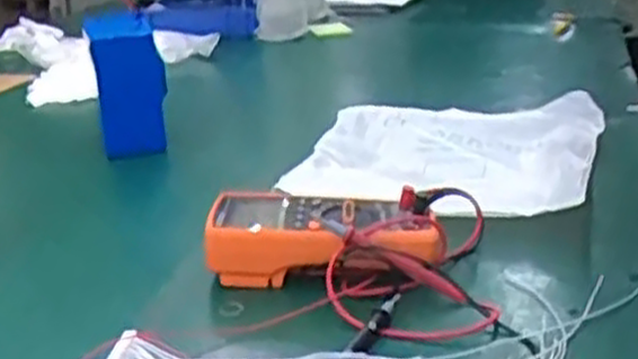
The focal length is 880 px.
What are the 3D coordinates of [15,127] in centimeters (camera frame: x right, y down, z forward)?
(-40.5, -6.9, 116.6)

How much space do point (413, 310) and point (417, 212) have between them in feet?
0.26

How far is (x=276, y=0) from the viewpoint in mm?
1449

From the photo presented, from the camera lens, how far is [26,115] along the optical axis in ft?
3.91

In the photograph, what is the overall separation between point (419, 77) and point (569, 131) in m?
0.56

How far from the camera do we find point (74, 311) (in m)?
0.72

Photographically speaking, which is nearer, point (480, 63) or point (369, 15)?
point (480, 63)

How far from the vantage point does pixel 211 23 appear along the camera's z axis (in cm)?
153.5

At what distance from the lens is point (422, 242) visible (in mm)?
659

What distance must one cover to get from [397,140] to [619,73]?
39.8 centimetres

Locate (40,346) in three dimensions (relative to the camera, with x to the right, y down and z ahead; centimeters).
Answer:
(-21.3, 12.7, 66.6)

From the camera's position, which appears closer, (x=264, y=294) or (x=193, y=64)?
(x=264, y=294)

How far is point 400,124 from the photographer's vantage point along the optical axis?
36.99 inches

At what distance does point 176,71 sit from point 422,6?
0.53 meters

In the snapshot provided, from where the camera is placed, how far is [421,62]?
1.50m

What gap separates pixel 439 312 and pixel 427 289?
0.02 meters

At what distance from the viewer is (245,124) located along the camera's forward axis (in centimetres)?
125.3

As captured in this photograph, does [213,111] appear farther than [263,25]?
No

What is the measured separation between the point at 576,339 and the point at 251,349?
0.726 ft

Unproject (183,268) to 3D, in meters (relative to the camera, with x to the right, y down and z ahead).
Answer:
(-0.113, 0.074, 0.726)

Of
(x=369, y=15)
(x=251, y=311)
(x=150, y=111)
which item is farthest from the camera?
(x=369, y=15)

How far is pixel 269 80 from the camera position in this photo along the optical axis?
4.541ft

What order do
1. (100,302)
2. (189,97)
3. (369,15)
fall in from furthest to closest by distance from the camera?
(369,15) → (189,97) → (100,302)
